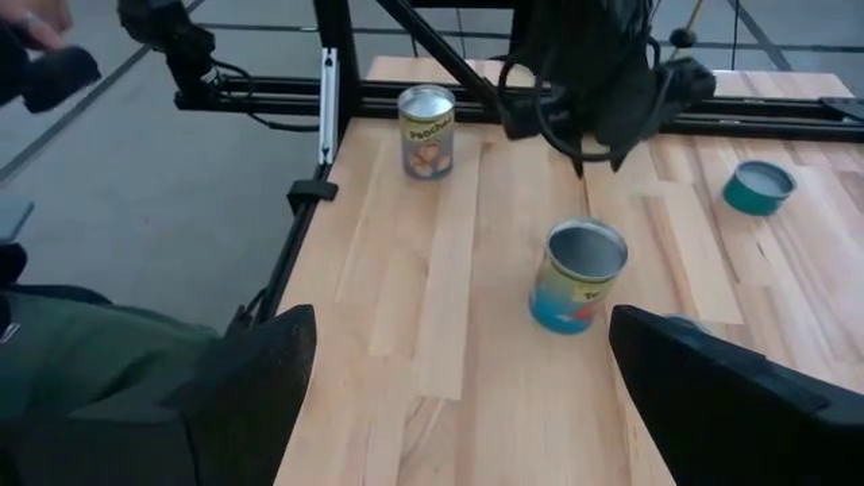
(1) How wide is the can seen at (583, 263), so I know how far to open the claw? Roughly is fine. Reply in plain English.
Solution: From the image, the width of the can seen at (583, 263) is estimated at 6cm.
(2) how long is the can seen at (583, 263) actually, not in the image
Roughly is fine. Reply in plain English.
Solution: The true length of the can seen at (583, 263), not its pixel size, is 11cm.
